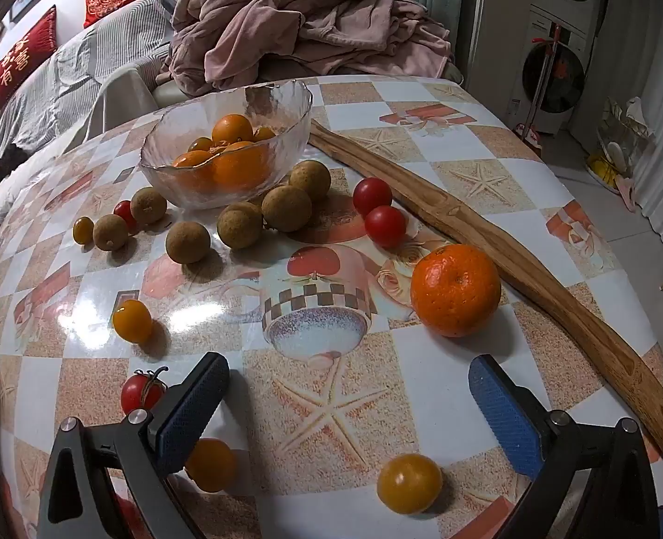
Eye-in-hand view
From the camera, how far is the spot at <277, 178>? Use inches.
=> 6.5in
Camera distance of the spot at <396, 375>? Use inches.
=> 4.3in
In terms of distance from the camera, does the spot at <571, 368> exceed the spot at <581, 155>? (yes/no)
=> no
What is the distance between the camera and the spot at <509, 97>? Use inches.
=> 39.2in
Estimate the distance from the camera to the spot at <305, 397>. Use inches.
=> 4.2in
